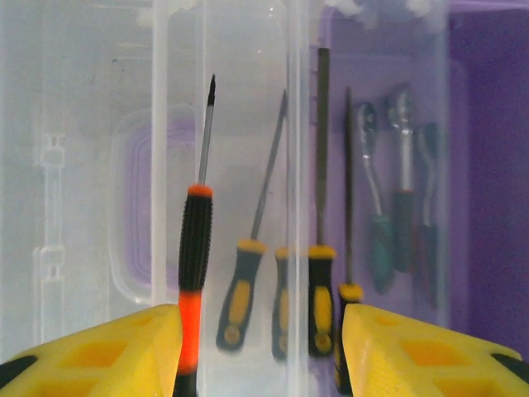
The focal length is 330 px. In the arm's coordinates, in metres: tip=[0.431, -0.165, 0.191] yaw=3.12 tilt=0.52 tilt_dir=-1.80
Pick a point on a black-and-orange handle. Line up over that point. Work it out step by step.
Black-and-orange handle: at (196, 265)
Where the gripper would land: (243, 273)
Gap right in the picture ≈ -0.022 m
Gap up in the picture ≈ 0.010 m
Picture right, in the arm's axes = (cos(yaw), sin(yaw)) = (cos(3.12), sin(3.12)) = (-1.000, 0.022)
Picture up, in the arm's axes = (-sin(yaw), cos(yaw)) = (-0.022, -1.000)
Move = gap right * picture right + gap up * picture up = -0.022 * (-1.000, 0.022) + 0.010 * (-0.022, -1.000) = (0.022, -0.010) m
New position = tip + move = (0.431, -0.165) + (0.022, -0.010) = (0.453, -0.175) m
Distance to move = sqrt(0.022^2 + (-0.010)^2) = 0.024 m
Lined up before the move (within 0.02 m)? 0.024 >= 0.02, so no
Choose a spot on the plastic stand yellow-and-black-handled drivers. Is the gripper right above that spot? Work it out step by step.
Plastic stand yellow-and-black-handled drivers: at (321, 289)
Where the gripper would land: (243, 273)
Gap right in the picture ≈ 0.042 m
Gap up in the picture ≈ -0.009 m
Picture right, in the arm's axes = (cos(yaw), sin(yaw)) = (cos(3.12), sin(3.12)) = (-1.000, 0.022)
Picture up, in the arm's axes = (-sin(yaw), cos(yaw)) = (-0.022, -1.000)
Move = gap right * picture right + gap up * picture up = 0.042 * (-1.000, 0.022) + (-0.009) * (-0.022, -1.000) = (-0.042, 0.010) m
New position = tip + move = (0.431, -0.165) + (-0.042, 0.010) = (0.389, -0.155) m
Distance to move = sqrt((-0.042)^2 + 0.010^2) = 0.043 m
Lined up (within 0.02 m)? 0.043 >= 0.02, so no
